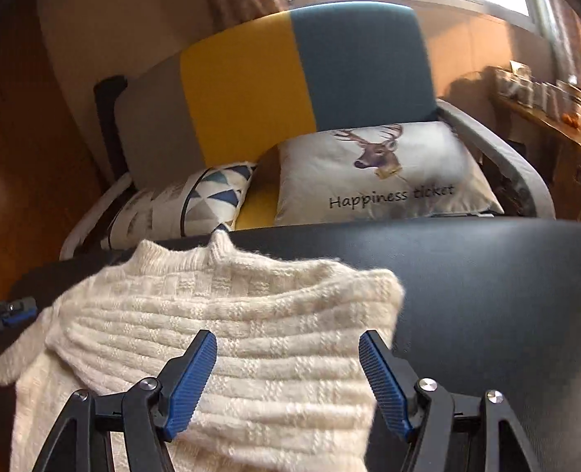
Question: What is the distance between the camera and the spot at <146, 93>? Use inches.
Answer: 27.4 in

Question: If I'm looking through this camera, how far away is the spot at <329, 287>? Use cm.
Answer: 18.3 cm

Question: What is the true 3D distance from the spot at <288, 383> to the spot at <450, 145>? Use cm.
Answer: 59.4 cm

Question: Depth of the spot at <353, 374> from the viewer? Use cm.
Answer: 13.5 cm

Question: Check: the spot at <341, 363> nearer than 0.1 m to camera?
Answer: no

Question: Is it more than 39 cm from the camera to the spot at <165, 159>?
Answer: yes

